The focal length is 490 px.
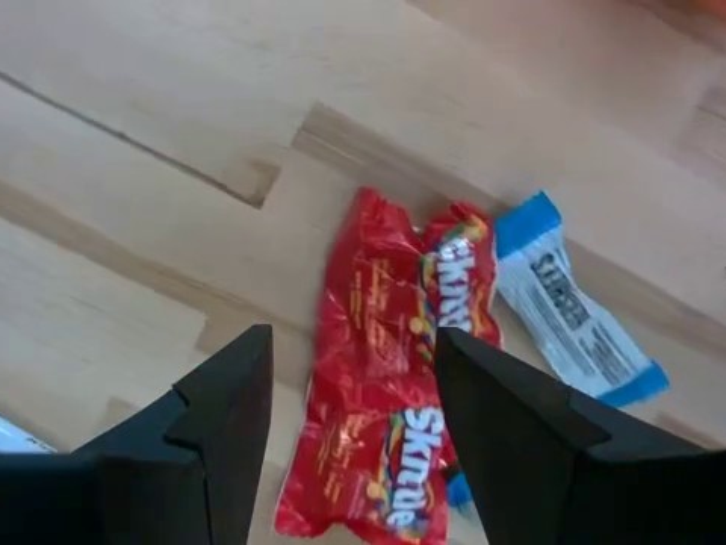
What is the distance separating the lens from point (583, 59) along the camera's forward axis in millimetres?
184

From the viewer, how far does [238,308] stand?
181 millimetres

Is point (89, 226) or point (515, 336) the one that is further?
point (515, 336)

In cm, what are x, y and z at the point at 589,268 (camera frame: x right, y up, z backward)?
(8.7, 0.2, -19.8)

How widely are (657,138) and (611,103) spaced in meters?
0.023

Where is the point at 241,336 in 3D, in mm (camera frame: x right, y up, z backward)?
(-25, -13, -97)

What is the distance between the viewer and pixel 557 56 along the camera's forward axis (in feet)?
0.598

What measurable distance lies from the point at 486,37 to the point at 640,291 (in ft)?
0.377

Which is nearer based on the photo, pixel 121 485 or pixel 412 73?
pixel 121 485

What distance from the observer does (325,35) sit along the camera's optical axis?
169 millimetres

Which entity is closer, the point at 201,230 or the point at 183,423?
the point at 183,423

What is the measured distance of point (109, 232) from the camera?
0.555ft

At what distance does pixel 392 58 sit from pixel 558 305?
0.346 ft

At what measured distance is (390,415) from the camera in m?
0.183

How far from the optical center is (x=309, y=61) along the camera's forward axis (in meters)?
0.170

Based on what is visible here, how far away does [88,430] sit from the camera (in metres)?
0.180

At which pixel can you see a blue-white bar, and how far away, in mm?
(573, 317), 183 mm

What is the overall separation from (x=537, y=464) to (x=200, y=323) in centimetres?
13.8
